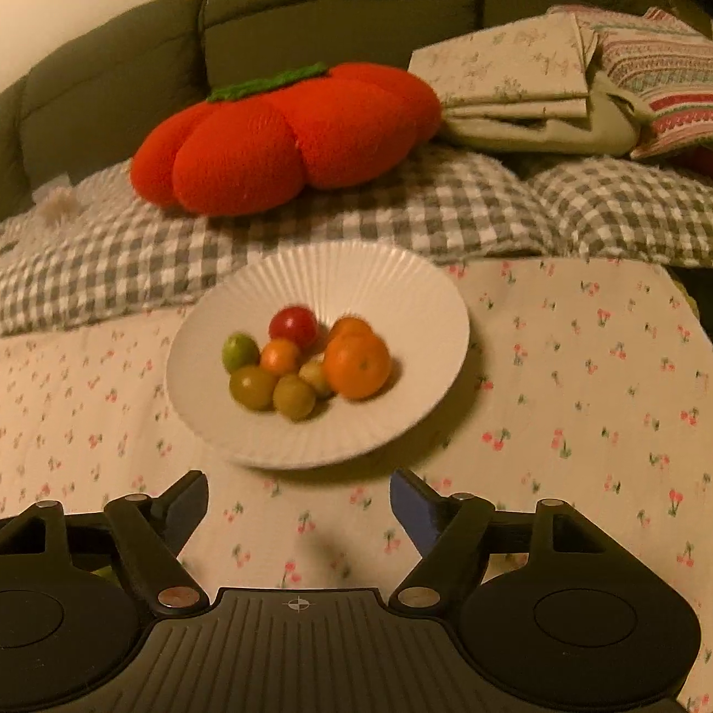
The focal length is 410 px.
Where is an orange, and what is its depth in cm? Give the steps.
Pixel: (355, 357)
Edge pixels: (323, 367), (391, 364)
Span in pixels = √((391 − 323)² + (367 − 364)²) = 68 px
True span ≈ 4.1 cm
Distance = focal length × true span / span in pixels = 410 × 4.1 / 68 = 24.7 cm
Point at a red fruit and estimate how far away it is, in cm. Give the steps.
Pixel: (294, 323)
Edge pixels: (273, 317), (317, 332)
Span in pixels = √((317 − 273)² + (332 − 317)²) = 46 px
True span ≈ 3.5 cm
Distance = focal length × true span / span in pixels = 410 × 3.5 / 46 = 31.2 cm
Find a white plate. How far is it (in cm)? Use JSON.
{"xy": [404, 295], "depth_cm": 29.2}
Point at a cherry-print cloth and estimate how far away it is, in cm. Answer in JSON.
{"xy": [590, 394], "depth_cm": 22.5}
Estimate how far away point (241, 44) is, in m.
0.632
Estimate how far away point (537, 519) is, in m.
0.076
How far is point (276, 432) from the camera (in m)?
0.245
